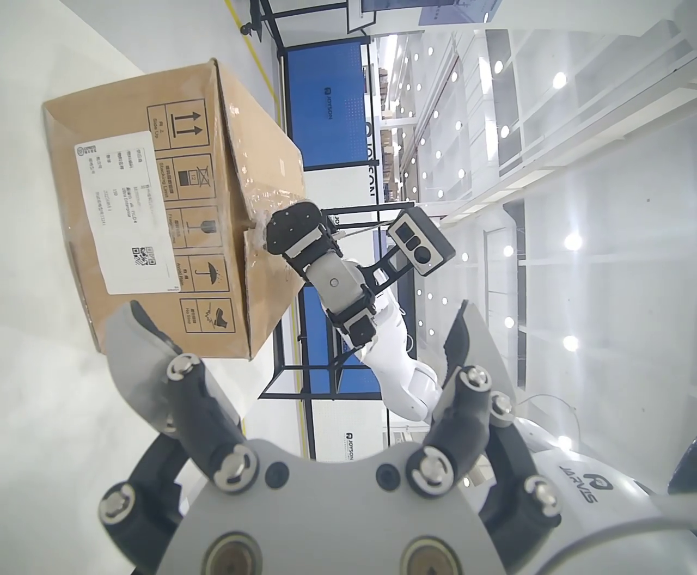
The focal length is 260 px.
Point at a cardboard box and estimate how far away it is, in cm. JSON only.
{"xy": [172, 170], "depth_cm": 19.5}
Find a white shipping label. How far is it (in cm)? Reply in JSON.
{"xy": [122, 190], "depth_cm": 20.2}
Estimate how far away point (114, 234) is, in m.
0.213
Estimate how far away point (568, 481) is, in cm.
32.3
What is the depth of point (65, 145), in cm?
19.5
